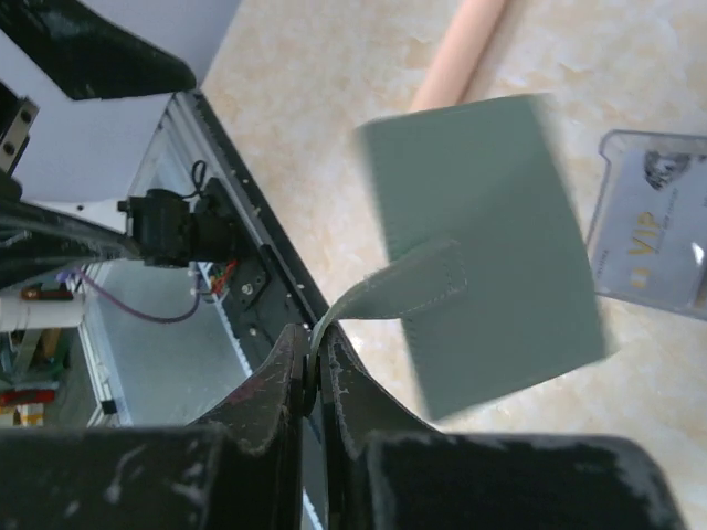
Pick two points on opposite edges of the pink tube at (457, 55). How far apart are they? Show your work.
Real size ≈ 3.4 cm
Opposite edges: (440, 47), (477, 65)
Size in the image = √((477 - 440)² + (65 - 47)²) = 41 px
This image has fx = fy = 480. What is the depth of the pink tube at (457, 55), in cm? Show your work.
Depth = focal length · real size / size in the image = 480 · 3.4 / 41 = 39.8 cm
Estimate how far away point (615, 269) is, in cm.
29.3
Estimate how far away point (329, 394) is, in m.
0.09
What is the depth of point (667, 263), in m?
0.27
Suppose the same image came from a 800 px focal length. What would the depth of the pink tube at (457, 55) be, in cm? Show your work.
Depth = focal length · real size / size in the image = 800 · 3.4 / 41 = 66.3 cm
